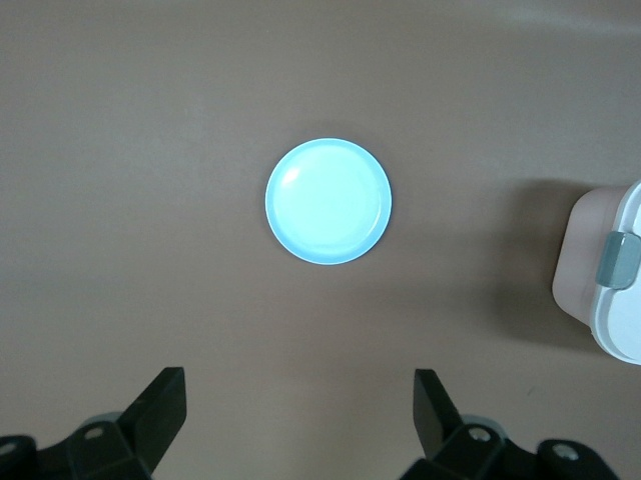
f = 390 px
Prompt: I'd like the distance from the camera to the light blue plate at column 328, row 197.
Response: 58.7 cm

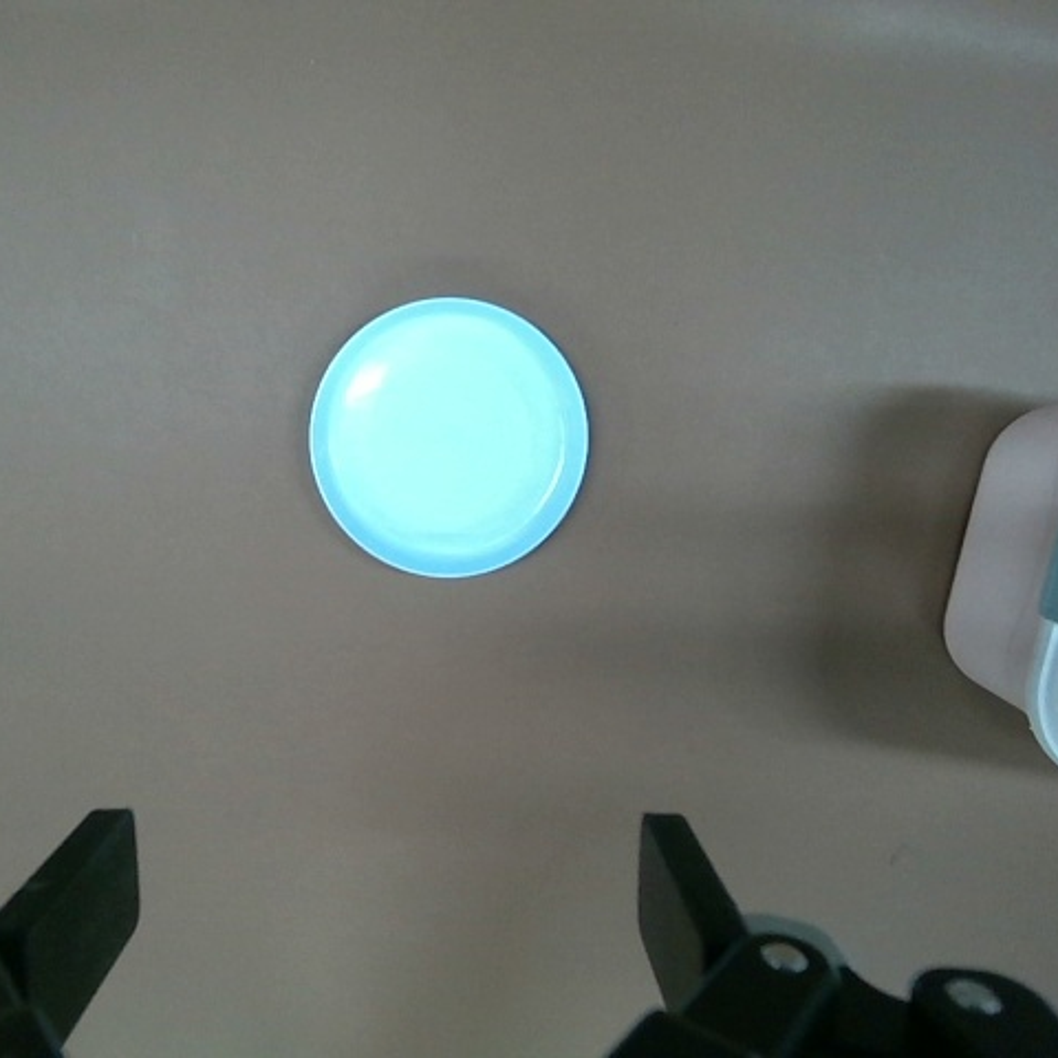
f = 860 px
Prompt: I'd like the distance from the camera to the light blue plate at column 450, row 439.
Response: 58.6 cm

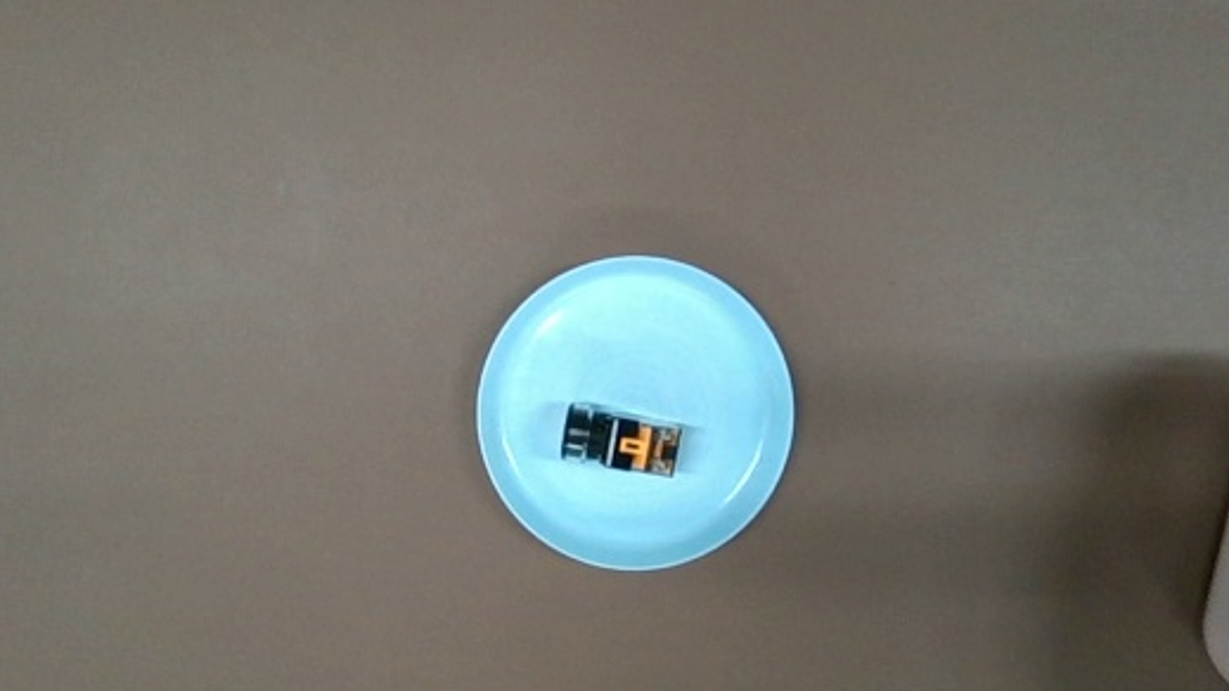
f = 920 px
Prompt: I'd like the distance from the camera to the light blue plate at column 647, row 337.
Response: 55.0 cm

